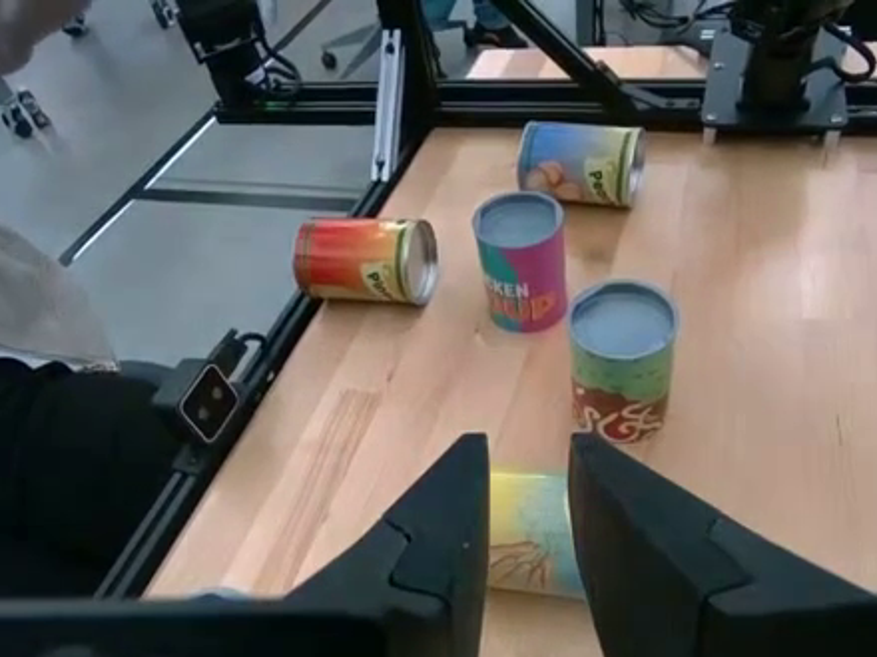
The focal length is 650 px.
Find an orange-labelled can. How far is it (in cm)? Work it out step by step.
Position in the image: (365, 259)
Opposite edges: (293, 261), (437, 261)
Apparent size = 437 - 293 = 144 px
Actual size ≈ 11.4 cm
Depth = focal length × actual size / apparent size = 650 × 11.4 / 144 = 51.5 cm
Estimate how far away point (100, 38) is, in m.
3.75
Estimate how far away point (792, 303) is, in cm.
47.3
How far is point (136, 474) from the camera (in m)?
0.58
